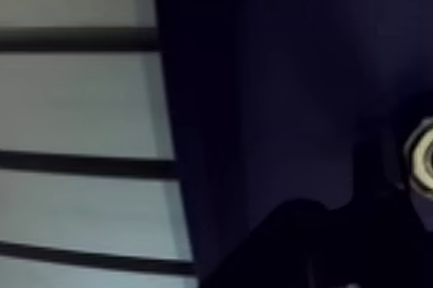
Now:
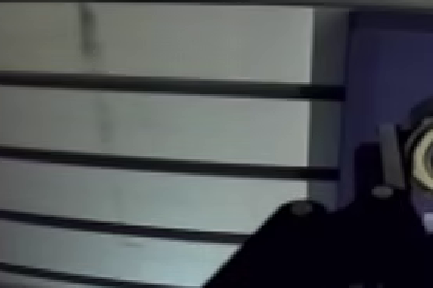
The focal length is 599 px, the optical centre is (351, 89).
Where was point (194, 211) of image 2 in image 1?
[28, 221]
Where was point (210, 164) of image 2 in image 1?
[34, 156]
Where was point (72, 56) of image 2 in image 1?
out of view
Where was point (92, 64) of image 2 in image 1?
out of view
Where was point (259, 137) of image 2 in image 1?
[83, 114]
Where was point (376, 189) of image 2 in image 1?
on the gripper
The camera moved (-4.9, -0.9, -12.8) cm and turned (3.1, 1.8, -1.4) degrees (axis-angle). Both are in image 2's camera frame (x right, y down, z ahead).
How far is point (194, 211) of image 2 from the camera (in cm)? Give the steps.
Same point in image 1: (28, 221)
Lens distortion: too large to triangulate
Estimated depth ~ 33.5 cm
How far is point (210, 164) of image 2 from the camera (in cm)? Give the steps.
Same point in image 1: (34, 156)
Lens distortion: too large to triangulate
Estimated depth ~ 32.8 cm
